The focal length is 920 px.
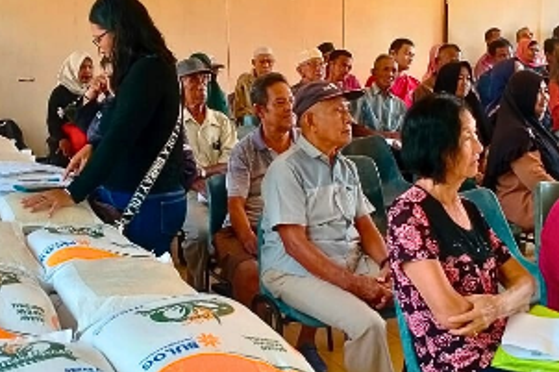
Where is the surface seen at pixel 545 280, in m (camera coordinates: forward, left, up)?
(2.54, -0.73, -0.26)

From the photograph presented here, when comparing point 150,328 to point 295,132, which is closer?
point 150,328

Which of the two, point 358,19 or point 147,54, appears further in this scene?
point 358,19

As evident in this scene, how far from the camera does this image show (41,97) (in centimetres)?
752

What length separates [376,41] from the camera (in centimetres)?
876

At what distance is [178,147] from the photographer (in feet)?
9.45

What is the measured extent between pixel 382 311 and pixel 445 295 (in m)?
0.77

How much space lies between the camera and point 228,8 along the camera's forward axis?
817 centimetres

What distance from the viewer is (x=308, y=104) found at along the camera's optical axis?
311 cm

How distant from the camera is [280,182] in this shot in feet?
9.82

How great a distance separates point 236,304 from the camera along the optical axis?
1.86 meters

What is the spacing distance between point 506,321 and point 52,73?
19.3ft

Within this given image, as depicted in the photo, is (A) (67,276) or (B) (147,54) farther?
(B) (147,54)

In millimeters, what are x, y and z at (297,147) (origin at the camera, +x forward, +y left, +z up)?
(3075, -59, 130)

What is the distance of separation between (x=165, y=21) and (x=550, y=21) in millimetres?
4090

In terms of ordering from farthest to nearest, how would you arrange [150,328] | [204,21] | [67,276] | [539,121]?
1. [204,21]
2. [539,121]
3. [67,276]
4. [150,328]

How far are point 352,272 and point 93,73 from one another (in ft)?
13.1

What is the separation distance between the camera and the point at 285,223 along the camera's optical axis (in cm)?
296

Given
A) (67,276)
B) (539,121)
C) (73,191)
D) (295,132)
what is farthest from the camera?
(539,121)

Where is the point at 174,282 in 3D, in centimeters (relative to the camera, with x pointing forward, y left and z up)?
(209, 24, -22)

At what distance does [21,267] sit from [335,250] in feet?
3.90

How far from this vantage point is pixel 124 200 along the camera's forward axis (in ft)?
9.29

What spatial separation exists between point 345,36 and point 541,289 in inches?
244
